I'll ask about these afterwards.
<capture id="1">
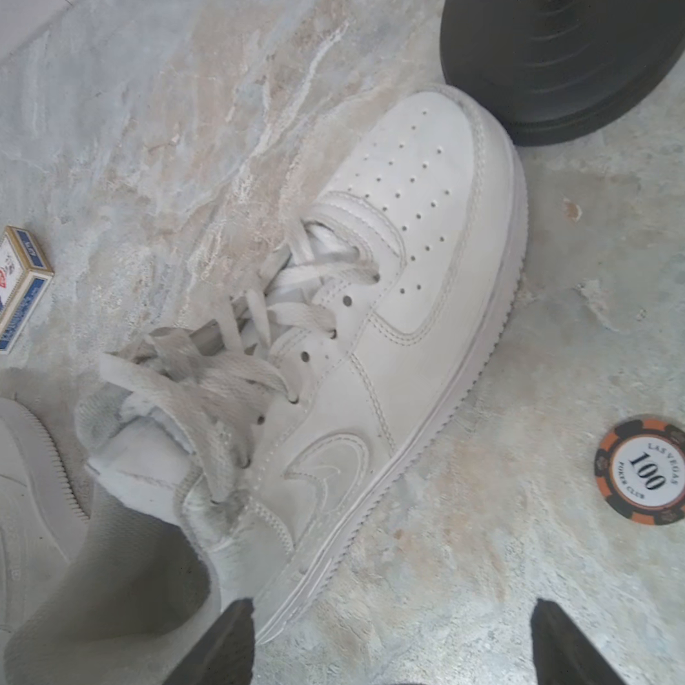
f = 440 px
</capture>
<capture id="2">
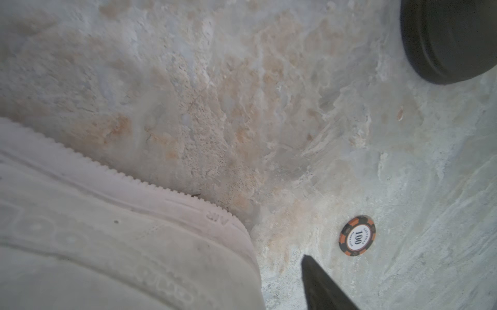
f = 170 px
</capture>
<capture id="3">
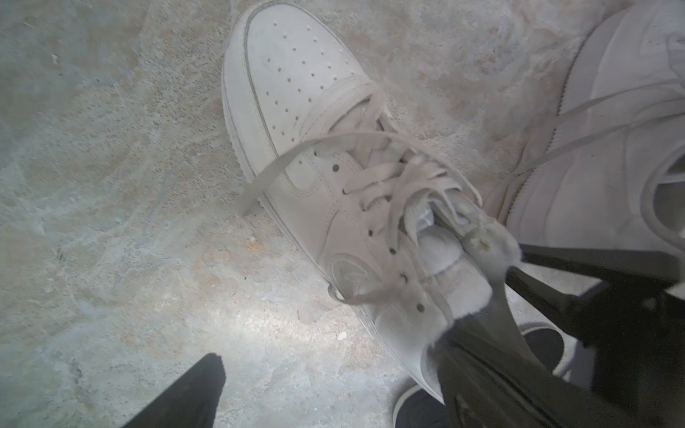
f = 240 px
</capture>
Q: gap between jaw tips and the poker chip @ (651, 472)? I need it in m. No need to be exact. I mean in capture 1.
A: 0.13 meters.
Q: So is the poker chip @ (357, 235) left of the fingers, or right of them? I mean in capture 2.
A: Right.
